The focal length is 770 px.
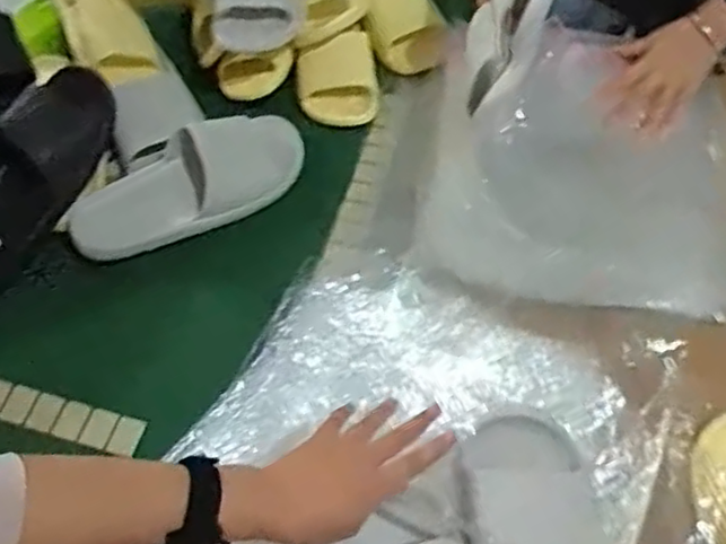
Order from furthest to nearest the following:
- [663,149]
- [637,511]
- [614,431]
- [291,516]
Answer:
[663,149], [614,431], [637,511], [291,516]

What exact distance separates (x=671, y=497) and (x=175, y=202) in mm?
583

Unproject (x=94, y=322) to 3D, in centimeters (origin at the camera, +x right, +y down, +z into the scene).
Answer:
(-28.4, 5.3, 80.2)

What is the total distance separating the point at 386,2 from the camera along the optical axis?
977 mm

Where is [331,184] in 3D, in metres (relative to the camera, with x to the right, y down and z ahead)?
(-0.038, -0.104, 0.915)

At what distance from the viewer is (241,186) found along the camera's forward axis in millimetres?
866

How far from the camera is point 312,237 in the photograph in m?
0.867

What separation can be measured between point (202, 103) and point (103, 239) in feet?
0.808

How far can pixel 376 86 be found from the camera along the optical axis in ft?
3.165

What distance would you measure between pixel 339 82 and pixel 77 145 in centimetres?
32.6

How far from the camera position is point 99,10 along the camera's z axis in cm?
94.0

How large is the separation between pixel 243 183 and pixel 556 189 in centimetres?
35.3

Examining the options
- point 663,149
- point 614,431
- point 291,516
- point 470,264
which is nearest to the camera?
point 291,516

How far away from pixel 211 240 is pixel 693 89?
588 millimetres

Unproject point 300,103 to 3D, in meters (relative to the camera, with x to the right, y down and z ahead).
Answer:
(-0.077, -0.208, 0.947)

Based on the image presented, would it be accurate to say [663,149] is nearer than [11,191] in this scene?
No

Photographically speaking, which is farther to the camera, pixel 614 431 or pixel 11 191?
pixel 11 191

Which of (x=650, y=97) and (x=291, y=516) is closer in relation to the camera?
(x=291, y=516)

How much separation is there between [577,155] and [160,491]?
635 millimetres

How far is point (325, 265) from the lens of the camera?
0.841 metres

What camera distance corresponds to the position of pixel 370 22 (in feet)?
3.126

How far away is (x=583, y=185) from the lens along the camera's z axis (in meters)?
0.880

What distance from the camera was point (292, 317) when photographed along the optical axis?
0.785m
